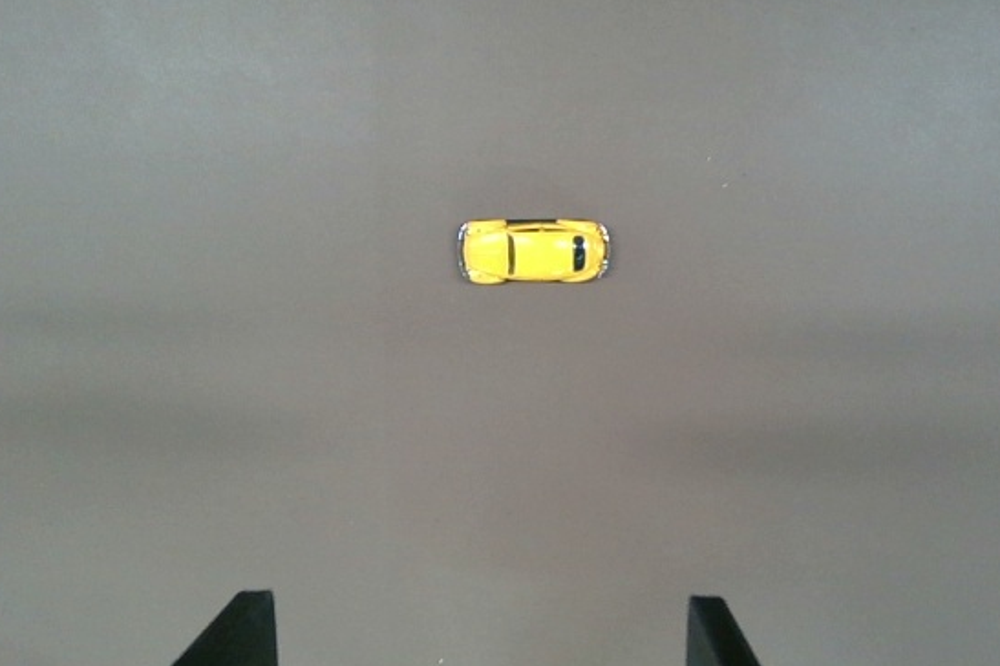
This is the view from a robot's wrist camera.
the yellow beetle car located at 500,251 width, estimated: 45 millimeters
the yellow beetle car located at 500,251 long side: 111 millimeters
